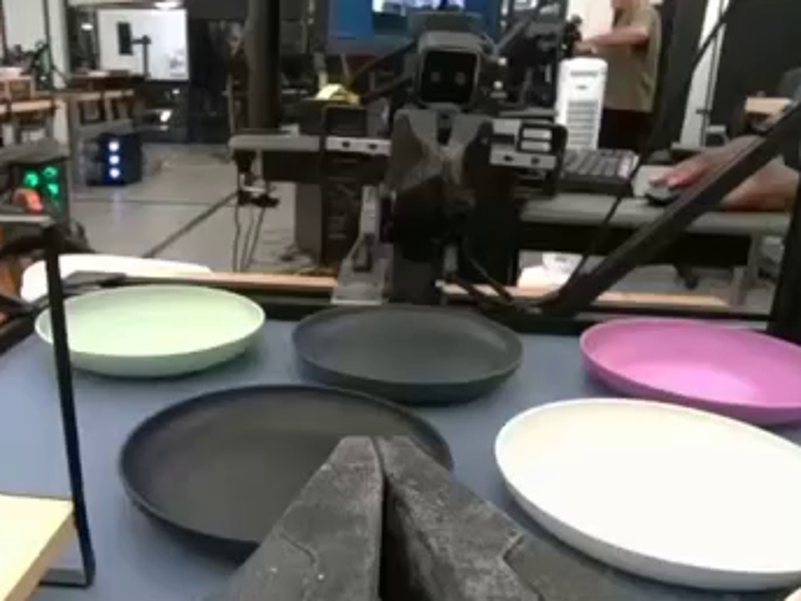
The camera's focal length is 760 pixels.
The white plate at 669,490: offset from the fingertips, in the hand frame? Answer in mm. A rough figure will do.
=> 205 to the right, 176 down, 297 forward
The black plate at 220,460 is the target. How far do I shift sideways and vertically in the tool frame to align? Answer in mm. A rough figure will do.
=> 66 to the left, 172 down
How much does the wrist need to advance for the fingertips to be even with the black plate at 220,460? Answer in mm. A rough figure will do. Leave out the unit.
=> 328
